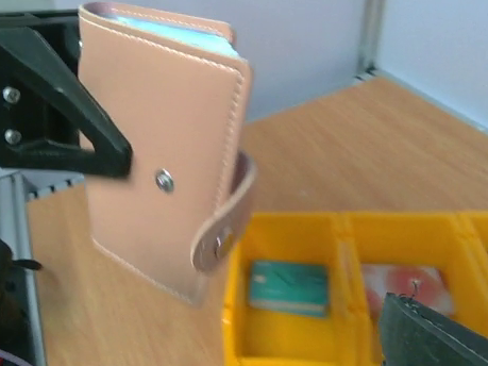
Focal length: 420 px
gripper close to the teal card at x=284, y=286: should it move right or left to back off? left
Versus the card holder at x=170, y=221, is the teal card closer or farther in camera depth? farther
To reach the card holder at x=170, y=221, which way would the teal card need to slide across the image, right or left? left
